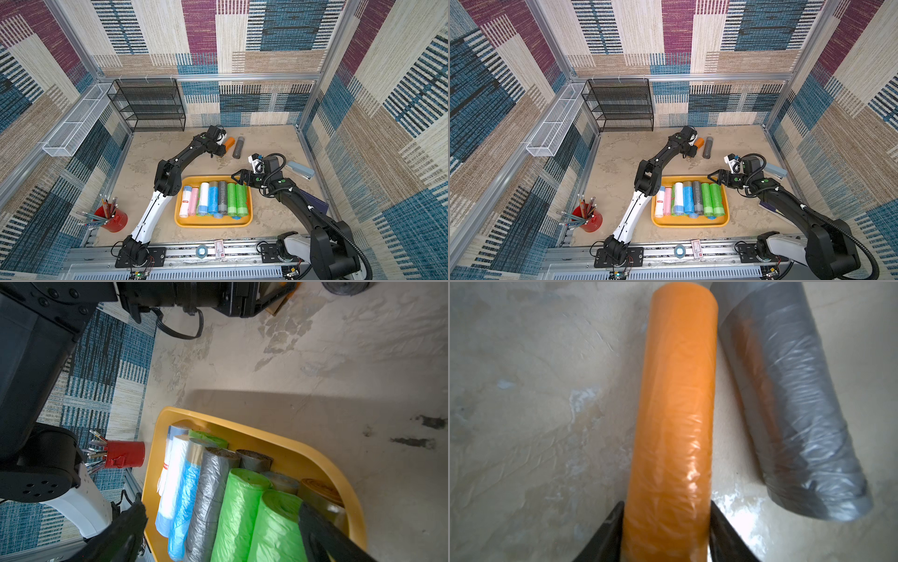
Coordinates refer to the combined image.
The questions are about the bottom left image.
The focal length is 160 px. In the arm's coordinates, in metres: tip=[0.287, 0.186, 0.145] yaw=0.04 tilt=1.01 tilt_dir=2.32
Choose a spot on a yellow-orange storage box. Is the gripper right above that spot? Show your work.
Yellow-orange storage box: at (315, 451)
Going straight down, the gripper lands at: (271, 496)
Gap right in the picture ≈ 0.038 m
Gap up in the picture ≈ 0.034 m
Picture right, in the arm's axes = (cos(yaw), sin(yaw)) = (cos(0.04), sin(0.04)) = (0.999, 0.040)
Picture up, in the arm's axes = (-sin(yaw), cos(yaw)) = (-0.040, 0.999)
Move = gap right * picture right + gap up * picture up = 0.038 * (0.999, 0.040) + 0.034 * (-0.040, 0.999) = (0.037, 0.035) m
New position = tip + move = (0.287, 0.186) + (0.037, 0.035) = (0.324, 0.221) m
Distance to move = sqrt(0.037^2 + 0.035^2) = 0.051 m
Lined up (within 0.02 m)? 0.051 >= 0.02, so no
